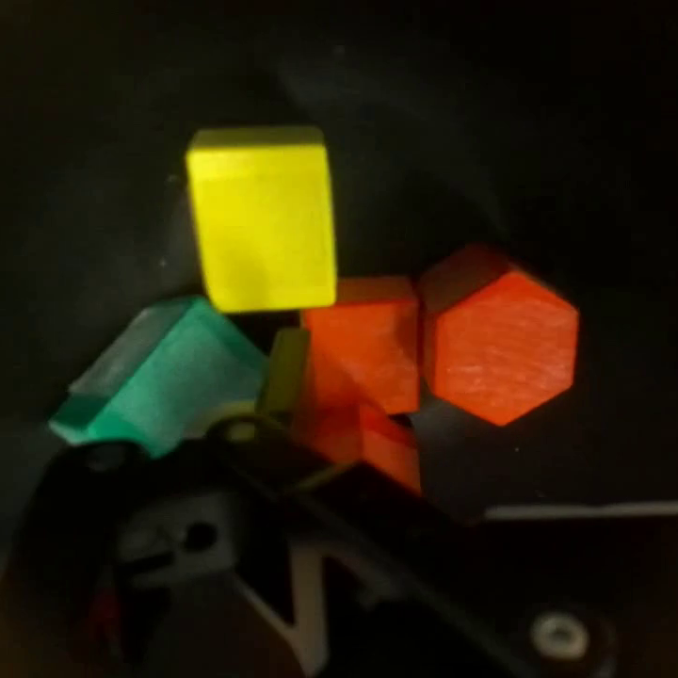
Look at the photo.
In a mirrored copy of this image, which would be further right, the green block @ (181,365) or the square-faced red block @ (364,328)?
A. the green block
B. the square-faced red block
A. the green block
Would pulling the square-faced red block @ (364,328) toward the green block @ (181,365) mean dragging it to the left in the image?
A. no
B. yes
B. yes
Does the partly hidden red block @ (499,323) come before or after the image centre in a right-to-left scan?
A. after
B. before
B. before
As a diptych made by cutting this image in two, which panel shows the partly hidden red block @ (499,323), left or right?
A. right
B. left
A. right
